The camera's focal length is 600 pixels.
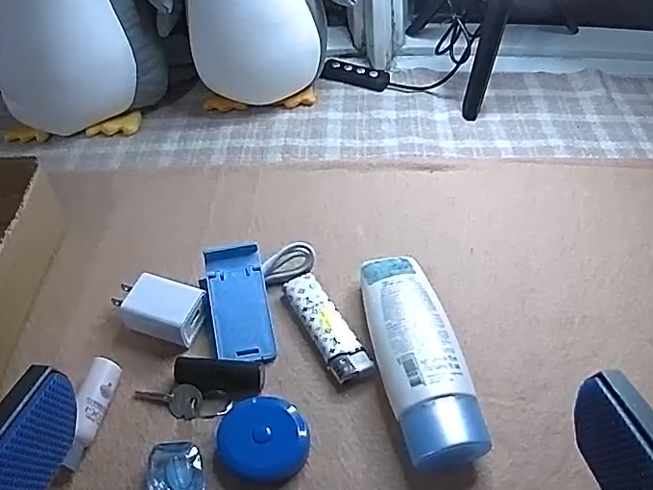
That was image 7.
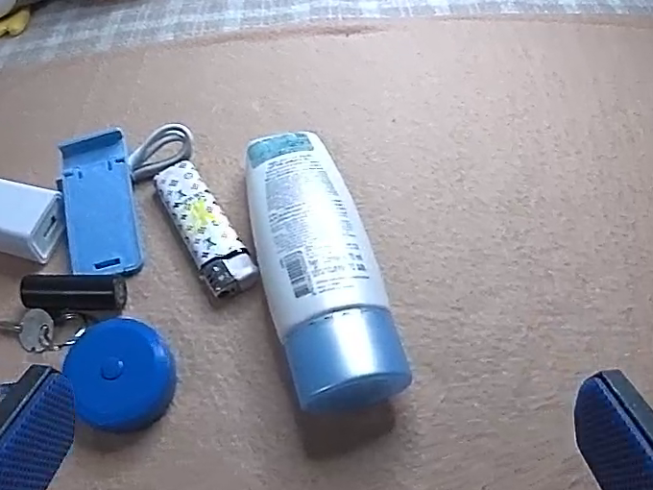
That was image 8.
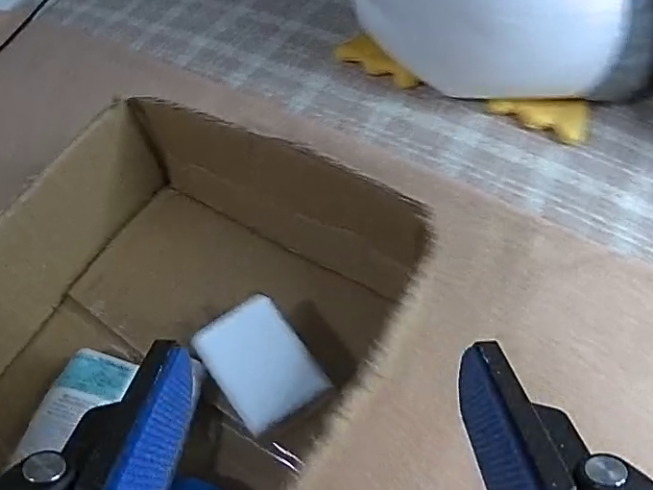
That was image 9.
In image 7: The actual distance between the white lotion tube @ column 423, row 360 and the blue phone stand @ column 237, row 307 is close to 119 millimetres.
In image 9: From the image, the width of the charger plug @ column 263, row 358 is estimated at 36 millimetres.
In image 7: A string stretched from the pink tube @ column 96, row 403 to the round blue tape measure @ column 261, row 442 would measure 99 millimetres.
